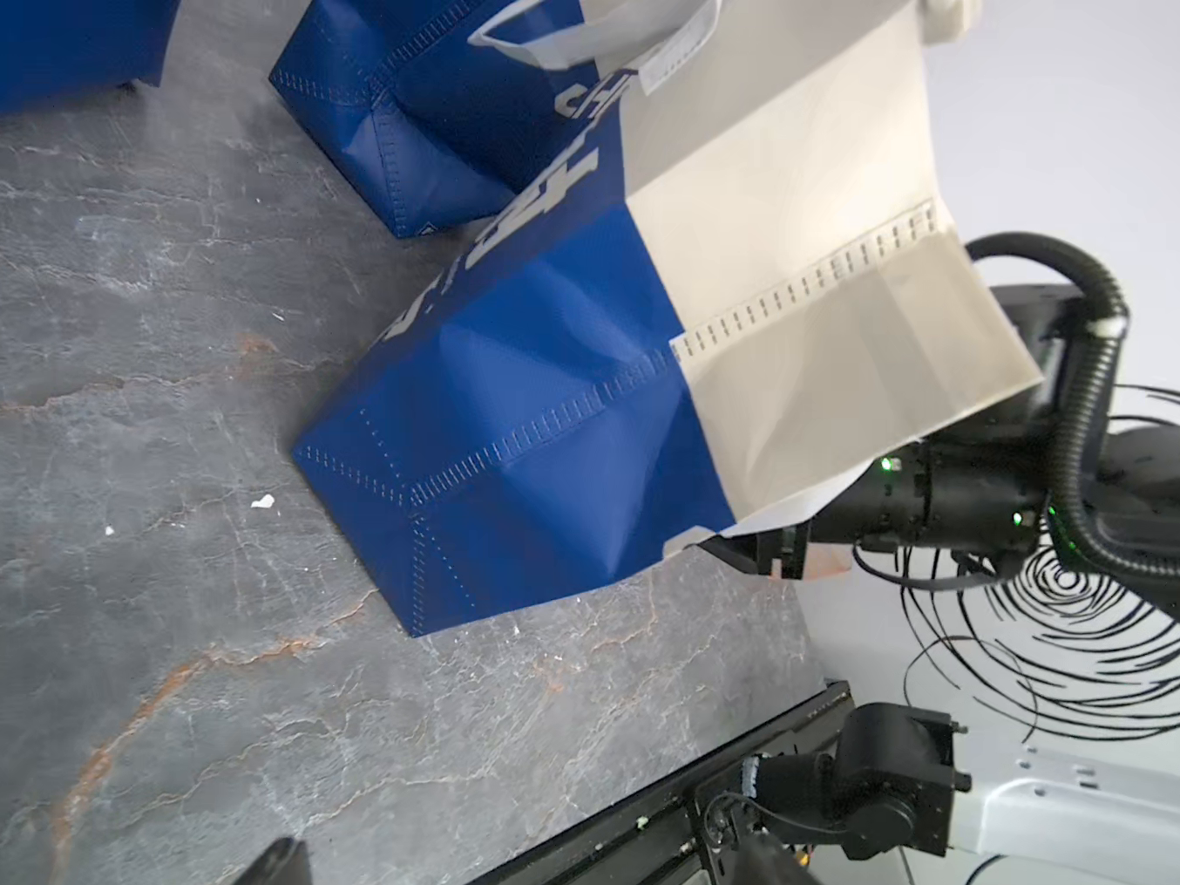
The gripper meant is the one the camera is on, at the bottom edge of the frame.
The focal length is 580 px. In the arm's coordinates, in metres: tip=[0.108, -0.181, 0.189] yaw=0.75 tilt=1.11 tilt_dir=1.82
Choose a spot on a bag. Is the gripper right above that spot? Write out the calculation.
Bag: at (719, 314)
Spot straight below the gripper: (170, 838)
Gap right in the image ≈ 0.070 m
Gap up in the image ≈ 0.143 m
Image right, in the arm's axes = (cos(yaw), sin(yaw)) = (cos(0.75), sin(0.75)) = (0.732, 0.682)
Image up, in the arm's axes = (-sin(yaw), cos(yaw)) = (-0.682, 0.732)
Move = gap right × image right + gap up × image up = 0.070 × (0.732, 0.682) + 0.143 × (-0.682, 0.732) = (-0.046, 0.152) m
Goal = tip + move = (0.108, -0.181) + (-0.046, 0.152) = (0.062, -0.029) m
Length of the move = √((-0.046)² + 0.152²) = 0.159 m
Lined up (within 0.02 m)? 0.159 ≥ 0.02, so no
